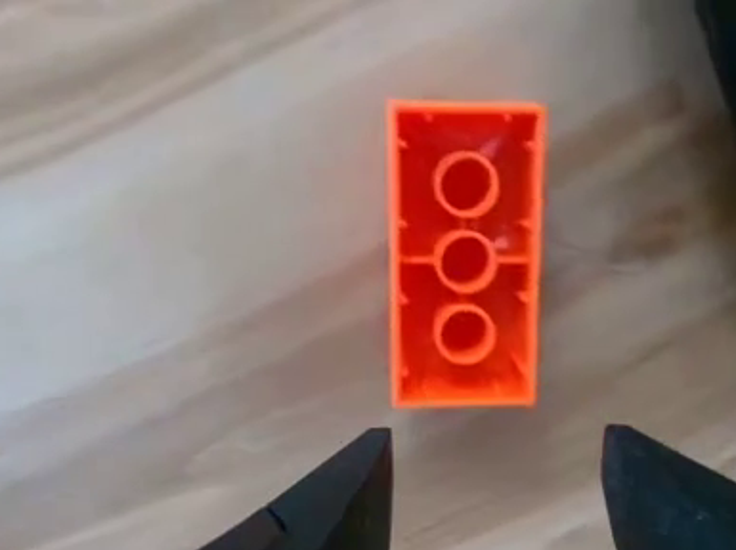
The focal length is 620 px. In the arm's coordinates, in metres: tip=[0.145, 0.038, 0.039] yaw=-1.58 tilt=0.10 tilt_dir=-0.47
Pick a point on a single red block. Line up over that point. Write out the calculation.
Single red block: at (465, 256)
Going straight down, the gripper lands at: (483, 392)
Gap right in the image ≈ -0.004 m
Gap up in the image ≈ 0.029 m
Image right, in the arm's axes = (cos(yaw), sin(yaw)) = (cos(-1.58), sin(-1.58)) = (-0.009, -1.000)
Image up, in the arm's axes = (-sin(yaw), cos(yaw)) = (1.000, -0.009)
Move = gap right · image right + gap up · image up = -0.004 · (-0.009, -1.000) + 0.029 · (1.000, -0.009) = (0.029, 0.004) m
Target = tip + move = (0.145, 0.038) + (0.029, 0.004) = (0.174, 0.042) m
Distance to move = √(0.029² + 0.004²) = 0.029 m
Lined up before the move (within 0.02 m)? 0.029 ≥ 0.02, so no
